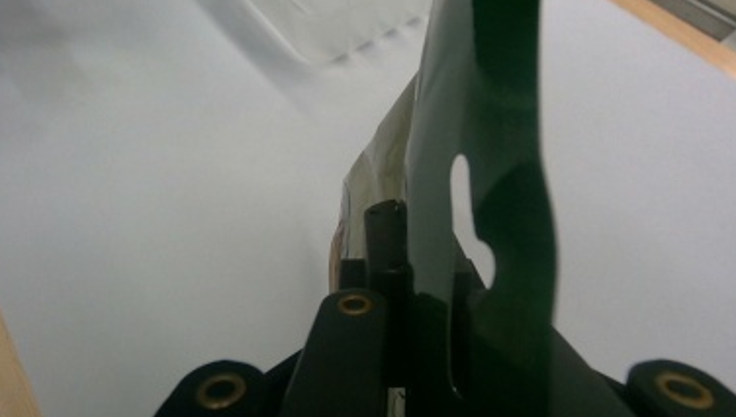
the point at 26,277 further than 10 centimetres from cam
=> Yes
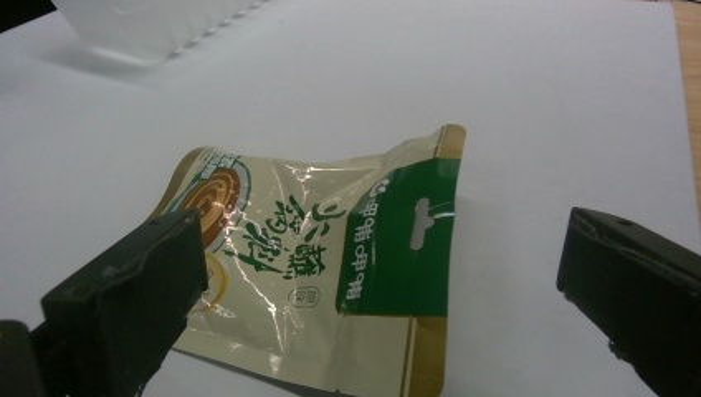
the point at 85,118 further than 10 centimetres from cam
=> Yes
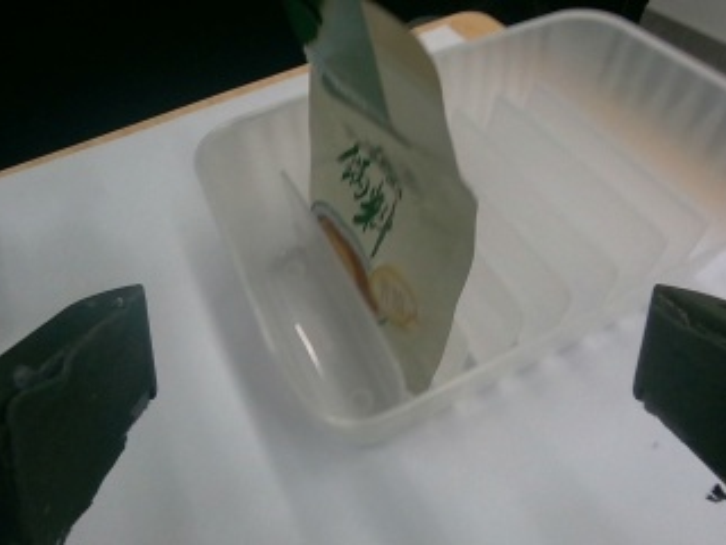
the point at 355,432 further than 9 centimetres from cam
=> Yes
